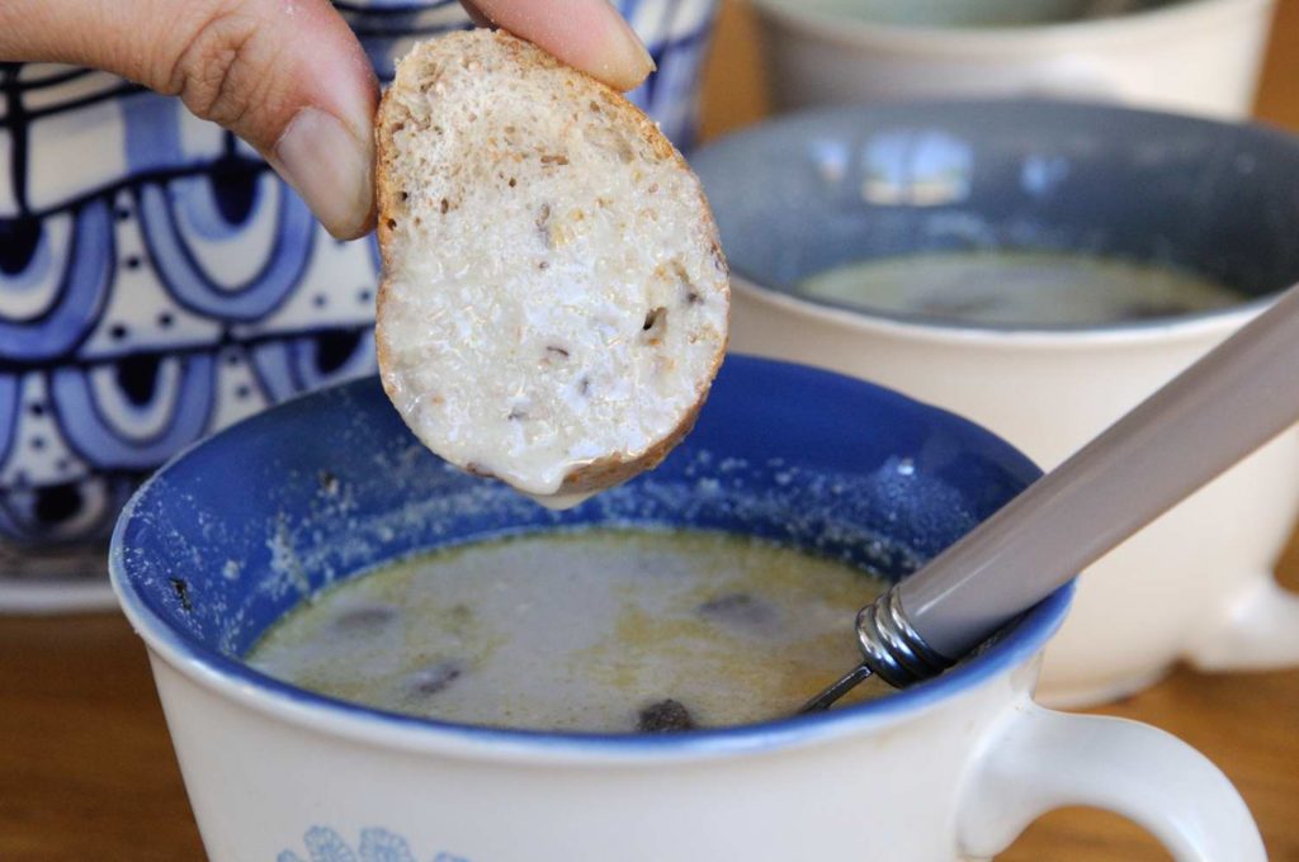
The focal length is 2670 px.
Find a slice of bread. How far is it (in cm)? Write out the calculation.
Pixel: (539, 268)
Edge pixels: (466, 34), (605, 486)
Size in the image = sqrt((605 - 466)^2 + (486 - 34)^2) = 473 px
Real size: about 6.2 cm
Distance = focal length * real size / size in the image = 2670 * 6.2 / 473 = 35.0 cm
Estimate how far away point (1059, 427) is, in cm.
40.2
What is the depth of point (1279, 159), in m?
0.495
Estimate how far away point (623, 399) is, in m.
0.350
